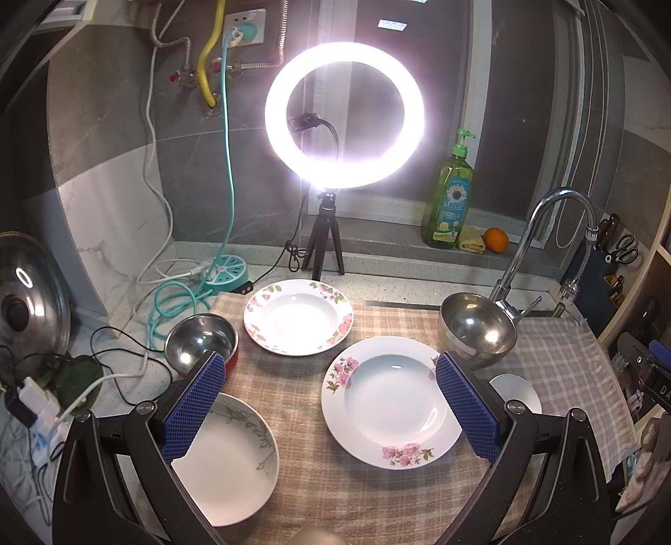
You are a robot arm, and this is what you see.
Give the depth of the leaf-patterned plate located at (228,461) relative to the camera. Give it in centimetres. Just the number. 23.8
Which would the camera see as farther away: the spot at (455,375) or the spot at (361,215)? spot at (361,215)
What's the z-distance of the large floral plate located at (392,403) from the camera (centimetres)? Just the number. 32.2
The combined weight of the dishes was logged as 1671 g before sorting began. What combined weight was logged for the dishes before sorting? The dishes' combined weight was logged as 1671 g.
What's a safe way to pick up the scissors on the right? By the handles, blades pointing down
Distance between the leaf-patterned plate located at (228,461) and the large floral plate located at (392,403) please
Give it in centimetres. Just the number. 23.2
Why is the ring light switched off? It isn't; it's glowing brightly
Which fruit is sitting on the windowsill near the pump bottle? Orange
